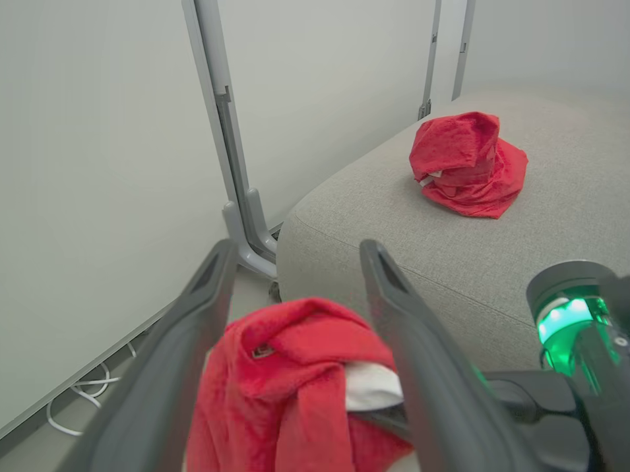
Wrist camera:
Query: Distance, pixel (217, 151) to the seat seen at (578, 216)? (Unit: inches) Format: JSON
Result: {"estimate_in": 26.7}
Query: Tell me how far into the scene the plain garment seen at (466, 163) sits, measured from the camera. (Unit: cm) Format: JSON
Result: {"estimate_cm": 42.4}
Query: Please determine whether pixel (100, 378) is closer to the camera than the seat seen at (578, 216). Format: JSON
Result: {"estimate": false}
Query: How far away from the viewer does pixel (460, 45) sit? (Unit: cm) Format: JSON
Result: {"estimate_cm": 126.5}
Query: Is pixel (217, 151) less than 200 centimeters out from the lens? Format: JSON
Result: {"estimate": true}
